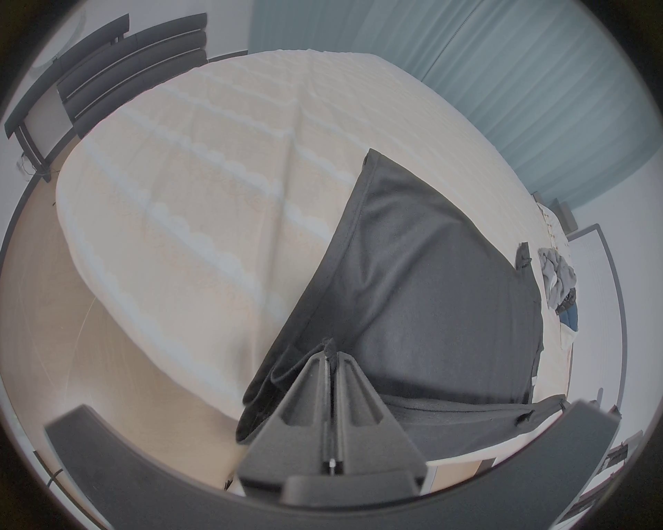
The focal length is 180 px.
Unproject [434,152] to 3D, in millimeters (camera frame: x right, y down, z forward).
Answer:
(211, -230, 294)

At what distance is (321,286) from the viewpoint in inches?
5.61

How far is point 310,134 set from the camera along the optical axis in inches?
7.76

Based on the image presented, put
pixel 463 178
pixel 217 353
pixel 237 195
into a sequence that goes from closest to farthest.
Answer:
1. pixel 217 353
2. pixel 237 195
3. pixel 463 178

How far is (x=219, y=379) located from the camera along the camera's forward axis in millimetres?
101

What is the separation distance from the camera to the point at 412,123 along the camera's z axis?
12.29 inches

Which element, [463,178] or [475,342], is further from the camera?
[463,178]

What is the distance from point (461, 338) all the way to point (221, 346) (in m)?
0.246

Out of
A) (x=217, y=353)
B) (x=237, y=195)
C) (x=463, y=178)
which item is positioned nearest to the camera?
(x=217, y=353)

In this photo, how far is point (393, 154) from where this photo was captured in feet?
0.783

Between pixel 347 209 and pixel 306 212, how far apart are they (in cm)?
4.2

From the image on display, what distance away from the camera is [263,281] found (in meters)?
0.132

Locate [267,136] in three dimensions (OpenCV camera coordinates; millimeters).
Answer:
(-74, -153, 177)

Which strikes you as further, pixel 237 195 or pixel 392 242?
pixel 392 242

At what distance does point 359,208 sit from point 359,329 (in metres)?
0.116

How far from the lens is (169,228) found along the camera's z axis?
0.383 feet

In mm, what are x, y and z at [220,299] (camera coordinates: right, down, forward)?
(-81, 25, 118)

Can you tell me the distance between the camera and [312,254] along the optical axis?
0.151 m

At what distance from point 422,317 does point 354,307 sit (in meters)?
0.077

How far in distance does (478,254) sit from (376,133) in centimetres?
25.2

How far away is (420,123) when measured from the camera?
333mm

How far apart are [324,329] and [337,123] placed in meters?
0.277
